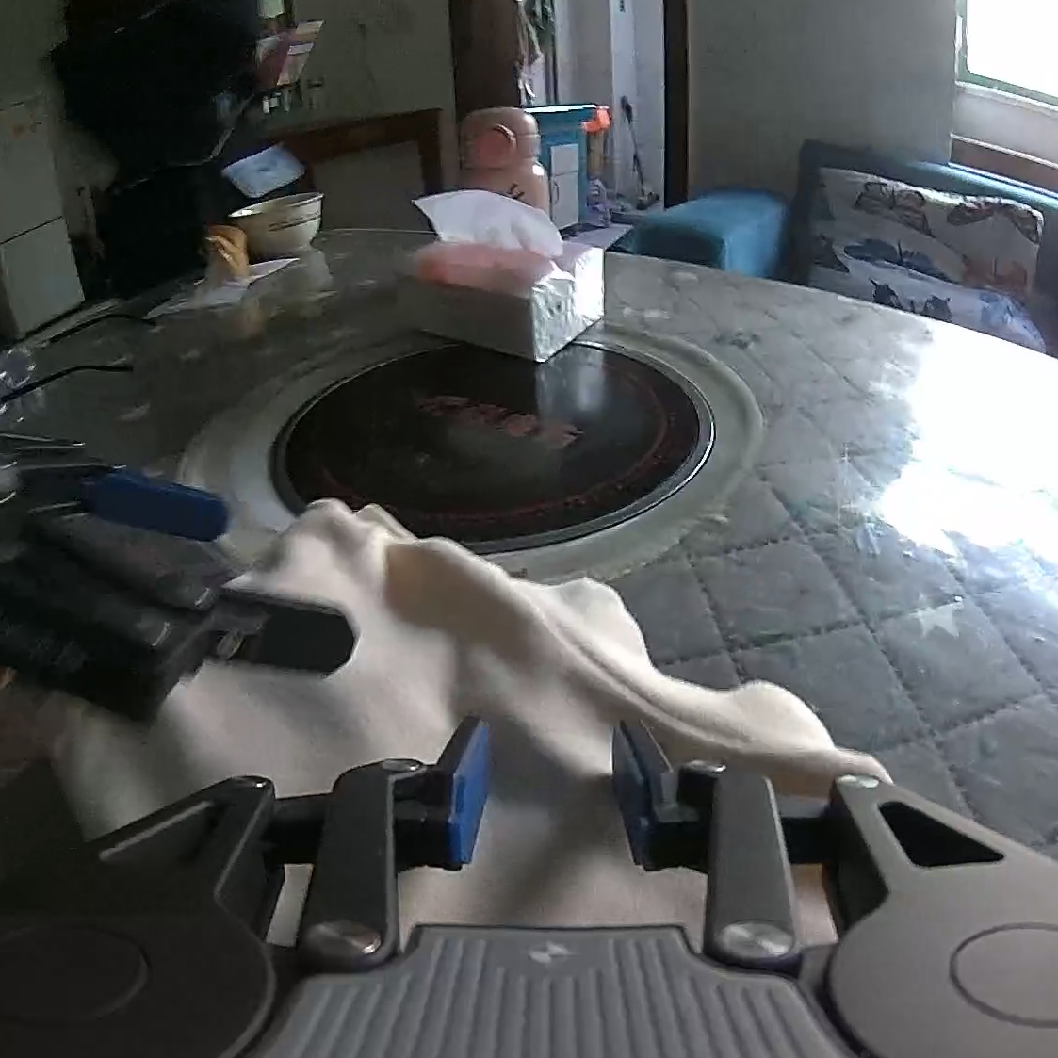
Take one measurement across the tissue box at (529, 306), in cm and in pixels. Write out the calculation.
True size ≈ 12.9 cm
Endpoints: (419, 329), (604, 291)
Size in the image = √((604 - 419)² + (329 - 291)²) = 189 px
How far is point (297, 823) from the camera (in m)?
0.09
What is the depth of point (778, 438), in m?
0.34
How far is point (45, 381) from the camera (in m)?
0.48
